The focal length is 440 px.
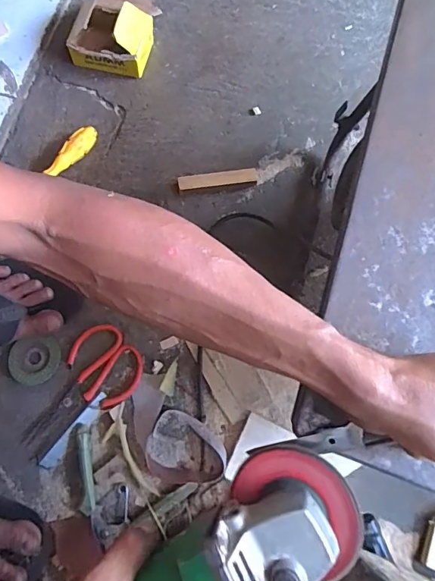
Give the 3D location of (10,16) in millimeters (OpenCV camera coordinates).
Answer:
(-336, -446, 623)

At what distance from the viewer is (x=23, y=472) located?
0.57m

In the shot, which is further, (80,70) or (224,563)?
(80,70)

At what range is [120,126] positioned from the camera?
2.095 feet

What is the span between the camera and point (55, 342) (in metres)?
0.59

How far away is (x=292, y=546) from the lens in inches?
12.27

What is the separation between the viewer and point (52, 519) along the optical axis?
22.29 inches

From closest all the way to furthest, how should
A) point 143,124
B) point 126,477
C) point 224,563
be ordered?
1. point 224,563
2. point 126,477
3. point 143,124

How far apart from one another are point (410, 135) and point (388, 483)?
1.355ft

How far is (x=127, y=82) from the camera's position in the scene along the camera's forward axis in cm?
65.0

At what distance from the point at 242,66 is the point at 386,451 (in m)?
0.56

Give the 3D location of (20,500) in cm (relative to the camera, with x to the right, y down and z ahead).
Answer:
(-24.6, 25.4, 56.4)

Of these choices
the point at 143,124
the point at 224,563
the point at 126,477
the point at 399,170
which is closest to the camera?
the point at 224,563

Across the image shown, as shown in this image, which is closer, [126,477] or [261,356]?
[261,356]

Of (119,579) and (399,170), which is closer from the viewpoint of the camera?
(119,579)

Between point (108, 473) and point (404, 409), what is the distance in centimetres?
39.7

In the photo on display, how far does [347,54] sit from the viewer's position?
69.3 cm

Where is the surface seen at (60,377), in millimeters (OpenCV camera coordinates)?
(-208, 111, 583)

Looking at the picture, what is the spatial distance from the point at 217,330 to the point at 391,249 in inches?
7.24

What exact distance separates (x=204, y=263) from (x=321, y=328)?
8.5 centimetres

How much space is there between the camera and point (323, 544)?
313mm

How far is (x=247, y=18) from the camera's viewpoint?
68.7 cm

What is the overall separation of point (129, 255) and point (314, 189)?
43.1cm
